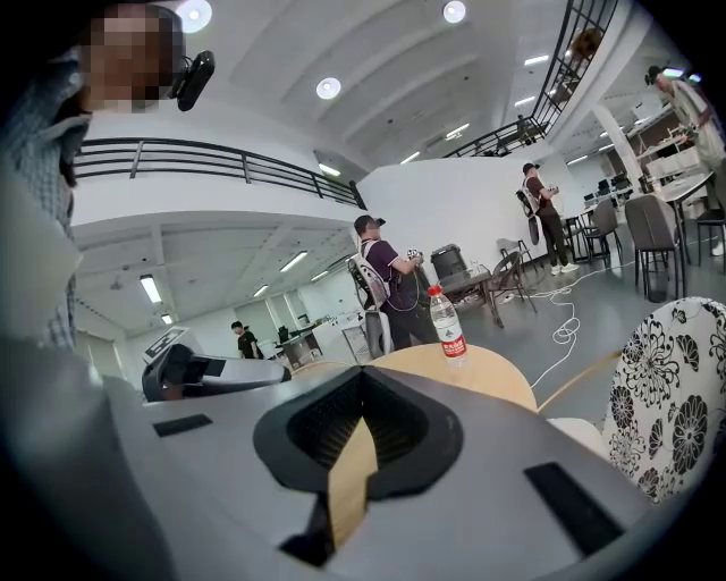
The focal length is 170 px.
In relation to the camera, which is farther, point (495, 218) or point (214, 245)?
point (495, 218)

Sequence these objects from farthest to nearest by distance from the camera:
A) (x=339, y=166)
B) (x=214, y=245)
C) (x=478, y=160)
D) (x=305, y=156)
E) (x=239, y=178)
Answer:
(x=339, y=166), (x=305, y=156), (x=478, y=160), (x=214, y=245), (x=239, y=178)

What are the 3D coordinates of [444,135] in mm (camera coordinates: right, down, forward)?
(2533, -4662, 4022)

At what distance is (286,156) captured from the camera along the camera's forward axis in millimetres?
2788

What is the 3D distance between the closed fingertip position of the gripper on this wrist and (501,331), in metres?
1.939

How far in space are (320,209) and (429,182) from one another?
2299 millimetres

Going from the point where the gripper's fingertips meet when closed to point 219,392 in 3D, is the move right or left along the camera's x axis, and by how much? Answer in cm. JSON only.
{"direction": "left", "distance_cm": 11.4}

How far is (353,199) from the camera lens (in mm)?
4114

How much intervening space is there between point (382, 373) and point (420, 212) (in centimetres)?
379.5

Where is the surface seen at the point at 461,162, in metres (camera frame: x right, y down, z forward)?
(1.980, -2.462, 2.735)

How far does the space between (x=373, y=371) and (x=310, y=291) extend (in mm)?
6548

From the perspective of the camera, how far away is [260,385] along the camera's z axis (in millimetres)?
110

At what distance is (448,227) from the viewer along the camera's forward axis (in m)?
3.078

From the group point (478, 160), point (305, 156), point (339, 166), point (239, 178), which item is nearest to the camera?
point (239, 178)

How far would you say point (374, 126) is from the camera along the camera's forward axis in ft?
12.881

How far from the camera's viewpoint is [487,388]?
26.6cm

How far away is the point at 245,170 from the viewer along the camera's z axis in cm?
190.2

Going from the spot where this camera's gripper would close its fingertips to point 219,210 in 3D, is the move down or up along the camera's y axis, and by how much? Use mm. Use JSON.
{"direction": "up", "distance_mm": 865}

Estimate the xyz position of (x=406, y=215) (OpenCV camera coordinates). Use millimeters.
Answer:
(953, -1522, 3513)

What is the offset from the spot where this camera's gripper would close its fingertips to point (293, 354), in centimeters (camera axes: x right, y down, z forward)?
(-177.4, 173.3, 391.1)

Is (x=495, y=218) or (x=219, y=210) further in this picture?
(x=495, y=218)

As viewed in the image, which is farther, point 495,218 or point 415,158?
point 415,158

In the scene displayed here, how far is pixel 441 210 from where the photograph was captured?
3089 mm

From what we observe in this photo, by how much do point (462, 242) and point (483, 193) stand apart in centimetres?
105.3

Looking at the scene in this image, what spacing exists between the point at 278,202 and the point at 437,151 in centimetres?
512.7

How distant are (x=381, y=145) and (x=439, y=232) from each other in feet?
13.042

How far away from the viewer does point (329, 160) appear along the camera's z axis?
4084 millimetres
